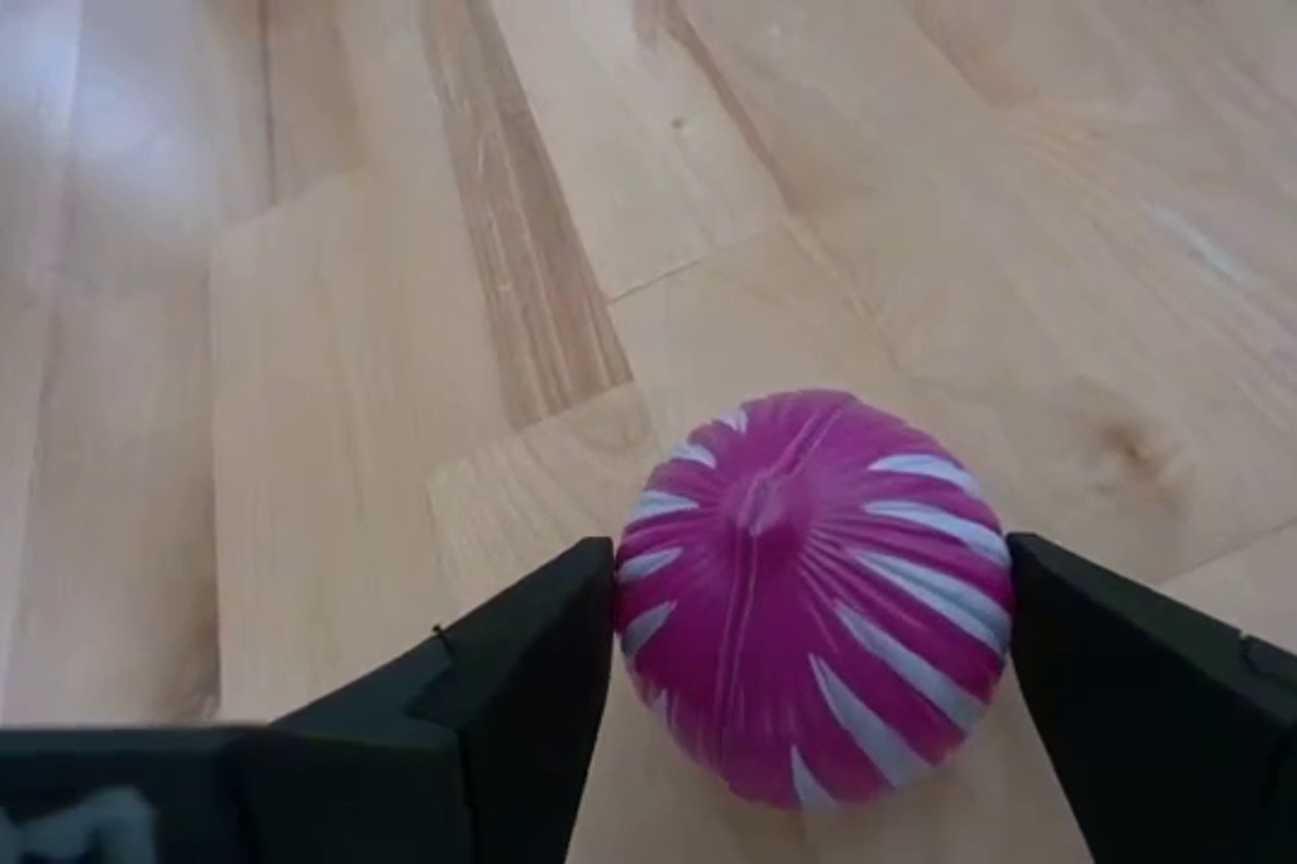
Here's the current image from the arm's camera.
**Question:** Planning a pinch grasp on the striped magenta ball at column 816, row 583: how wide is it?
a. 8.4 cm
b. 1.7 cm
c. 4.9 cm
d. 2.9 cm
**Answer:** c.

